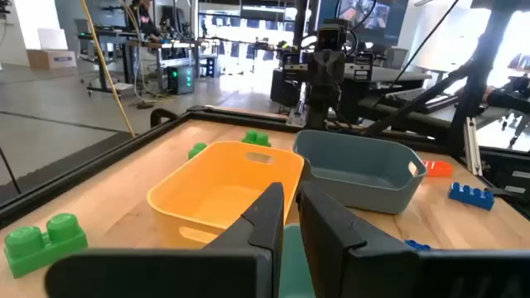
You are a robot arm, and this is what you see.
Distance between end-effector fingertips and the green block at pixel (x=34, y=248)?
0.305 m
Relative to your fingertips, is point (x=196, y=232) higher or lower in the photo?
lower
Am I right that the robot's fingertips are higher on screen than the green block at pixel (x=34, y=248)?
yes
